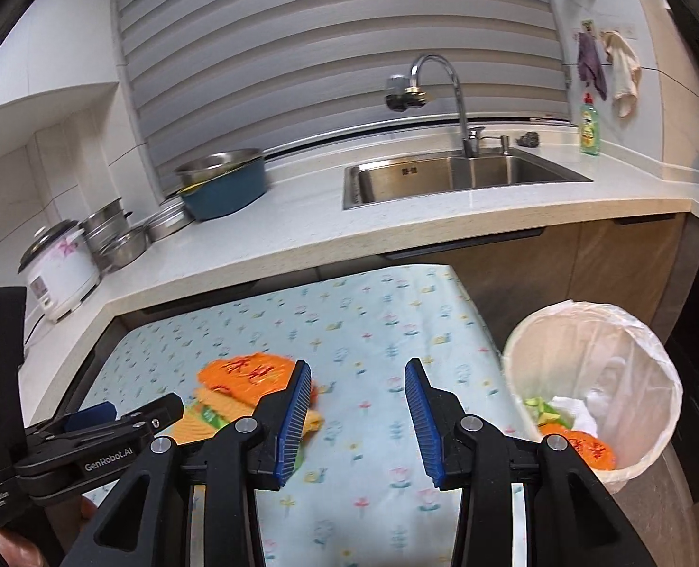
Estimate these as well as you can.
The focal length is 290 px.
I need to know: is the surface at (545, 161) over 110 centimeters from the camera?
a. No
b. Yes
a
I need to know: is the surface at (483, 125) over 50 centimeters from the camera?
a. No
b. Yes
b
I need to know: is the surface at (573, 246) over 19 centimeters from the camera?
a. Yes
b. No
a
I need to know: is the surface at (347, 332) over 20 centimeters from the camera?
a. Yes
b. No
a
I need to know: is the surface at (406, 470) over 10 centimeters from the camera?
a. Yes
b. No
a
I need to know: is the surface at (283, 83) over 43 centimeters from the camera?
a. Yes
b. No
a
